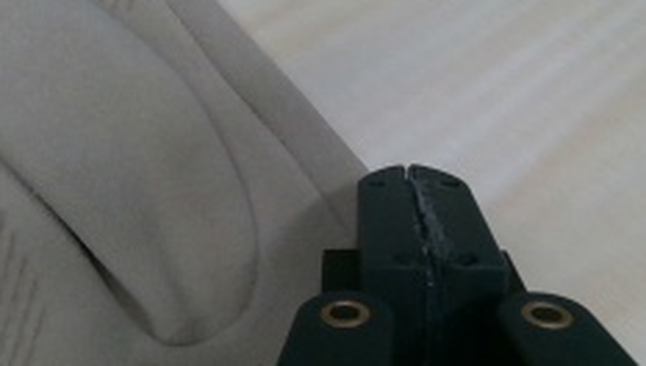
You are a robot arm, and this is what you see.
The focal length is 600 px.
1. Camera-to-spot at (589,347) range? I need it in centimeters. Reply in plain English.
6.4 centimetres or so.
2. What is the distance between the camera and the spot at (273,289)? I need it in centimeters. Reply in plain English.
It's 9.8 centimetres away.
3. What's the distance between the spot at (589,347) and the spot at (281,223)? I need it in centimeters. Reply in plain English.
That's roughly 5.4 centimetres.
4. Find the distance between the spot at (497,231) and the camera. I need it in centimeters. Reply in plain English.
Approximately 11.9 centimetres.
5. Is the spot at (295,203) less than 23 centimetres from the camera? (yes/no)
Yes
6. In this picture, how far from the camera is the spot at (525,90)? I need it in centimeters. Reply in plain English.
It's about 13.3 centimetres away.
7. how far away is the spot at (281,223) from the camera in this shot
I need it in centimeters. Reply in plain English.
I'd estimate 10.3 centimetres.
